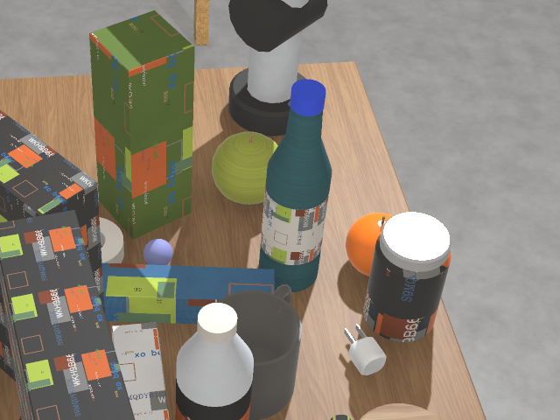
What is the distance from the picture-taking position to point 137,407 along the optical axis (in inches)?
35.01

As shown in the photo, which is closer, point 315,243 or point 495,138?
point 315,243

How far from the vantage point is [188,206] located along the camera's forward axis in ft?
3.822

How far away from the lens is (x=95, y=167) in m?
1.214

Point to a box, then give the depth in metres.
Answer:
(143, 121), 1.043 metres

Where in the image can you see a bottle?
(297, 192)

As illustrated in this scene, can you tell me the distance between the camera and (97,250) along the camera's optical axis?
878mm

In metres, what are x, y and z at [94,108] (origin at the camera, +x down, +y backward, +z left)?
(-0.098, -1.087, 0.178)

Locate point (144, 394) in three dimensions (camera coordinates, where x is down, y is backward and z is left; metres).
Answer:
(0.147, -0.899, 0.108)

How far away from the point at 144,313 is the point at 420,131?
168.2 cm

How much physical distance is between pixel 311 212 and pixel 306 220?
0.036 ft

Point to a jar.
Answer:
[407,276]

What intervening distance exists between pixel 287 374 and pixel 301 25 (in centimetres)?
40.1

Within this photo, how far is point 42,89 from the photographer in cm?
130.1

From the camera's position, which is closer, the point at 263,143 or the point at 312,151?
the point at 312,151

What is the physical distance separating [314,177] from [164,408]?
0.826 ft

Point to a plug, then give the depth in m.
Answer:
(365, 353), 1.027 m

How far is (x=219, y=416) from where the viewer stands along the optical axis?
88.7 cm

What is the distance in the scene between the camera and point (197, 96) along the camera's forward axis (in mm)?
1312

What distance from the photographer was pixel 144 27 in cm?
103.9

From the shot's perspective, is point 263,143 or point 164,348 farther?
point 263,143
